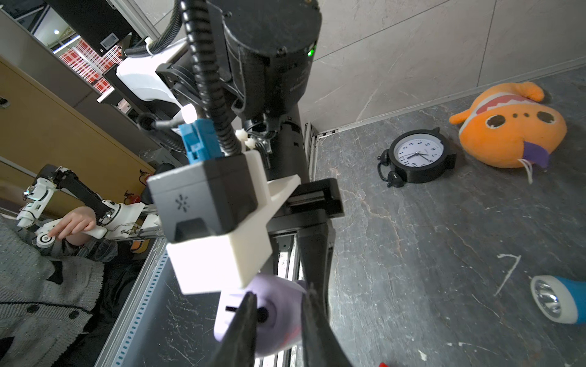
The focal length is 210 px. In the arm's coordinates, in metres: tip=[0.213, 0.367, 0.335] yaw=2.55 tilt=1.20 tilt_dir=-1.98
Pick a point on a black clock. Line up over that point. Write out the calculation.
Black clock: pixel (417, 156)
Where the gripper would land: (283, 301)
Offset right in the picture ≈ 0.170 m
Offset up in the picture ≈ 0.290 m
Picture right, in the arm's axes = (cos(yaw), sin(yaw)) = (cos(2.55), sin(2.55)) = (-0.830, 0.558)
Picture up, in the arm's axes = (-sin(yaw), cos(yaw)) = (-0.558, -0.830)
Move = offset right × picture right + offset up × picture up = 0.170 × (-0.830, 0.558) + 0.290 × (-0.558, -0.830) = (-0.303, -0.146) m
Goal = tip + move = (0.213, 0.367) + (-0.303, -0.146) = (-0.090, 0.221) m
Length of the move = √((-0.303)² + (-0.146)²) = 0.336 m
Lined up before moving (within 0.02 m)? 0.336 ≥ 0.02, so no
